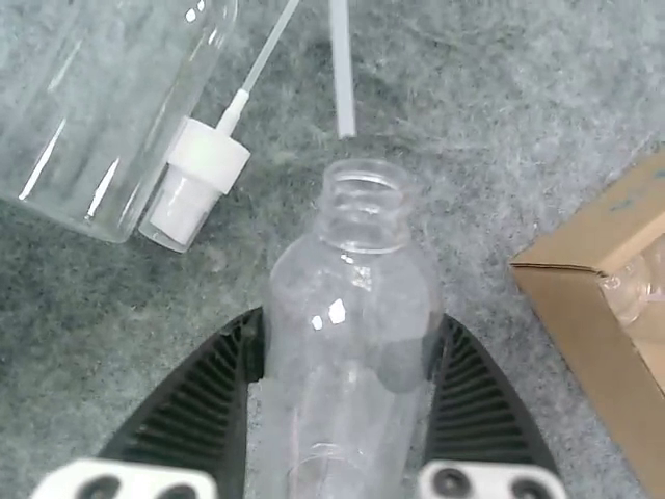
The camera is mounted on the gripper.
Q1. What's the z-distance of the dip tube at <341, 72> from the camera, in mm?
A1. 175 mm

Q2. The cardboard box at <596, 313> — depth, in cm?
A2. 14.8 cm

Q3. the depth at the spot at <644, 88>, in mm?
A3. 200 mm

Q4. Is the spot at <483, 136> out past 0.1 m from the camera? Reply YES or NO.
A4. YES

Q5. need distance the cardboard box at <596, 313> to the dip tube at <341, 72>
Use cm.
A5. 12.1 cm

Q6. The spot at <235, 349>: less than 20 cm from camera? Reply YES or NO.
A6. YES

